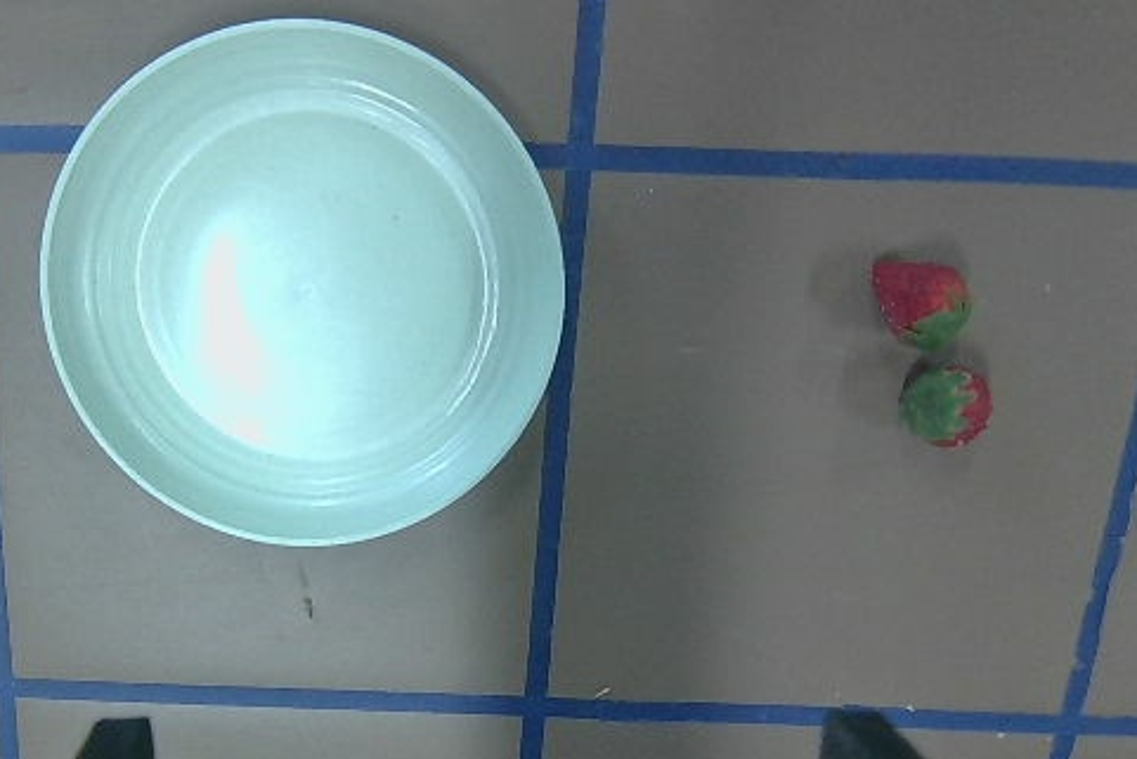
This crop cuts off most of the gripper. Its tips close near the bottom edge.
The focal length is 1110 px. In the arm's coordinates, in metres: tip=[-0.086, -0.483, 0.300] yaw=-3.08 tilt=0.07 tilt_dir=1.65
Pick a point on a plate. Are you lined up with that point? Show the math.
Plate: pixel (306, 282)
Where the gripper would land: (450, 366)
Error right in the picture ~ -0.056 m
Error up in the picture ~ 0.034 m
Picture right, in the arm's axes = (cos(yaw), sin(yaw)) = (cos(-3.08), sin(-3.08)) = (-0.998, -0.062)
Picture up, in the arm's axes = (-sin(yaw), cos(yaw)) = (0.062, -0.998)
Move = error right * picture right + error up * picture up = -0.056 * (-0.998, -0.062) + 0.034 * (0.062, -0.998) = (0.058, -0.030) m
New position = tip + move = (-0.086, -0.483) + (0.058, -0.030) = (-0.028, -0.513) m
Distance to move = sqrt(0.058**2 + (-0.030)**2) = 0.065 m
Lined up (within 0.02 m)? 0.065 >= 0.02, so no
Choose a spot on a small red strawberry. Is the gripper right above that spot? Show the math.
Small red strawberry: pixel (920, 296)
Where the gripper would land: (450, 366)
Error right in the picture ~ 0.174 m
Error up in the picture ~ 0.027 m
Picture right, in the arm's axes = (cos(yaw), sin(yaw)) = (cos(-3.08), sin(-3.08)) = (-0.998, -0.062)
Picture up, in the arm's axes = (-sin(yaw), cos(yaw)) = (0.062, -0.998)
Move = error right * picture right + error up * picture up = 0.174 * (-0.998, -0.062) + 0.027 * (0.062, -0.998) = (-0.172, -0.038) m
New position = tip + move = (-0.086, -0.483) + (-0.172, -0.038) = (-0.258, -0.521) m
Distance to move = sqrt((-0.172)**2 + (-0.038)**2) = 0.176 m
Lined up (within 0.02 m)? 0.176 >= 0.02, so no
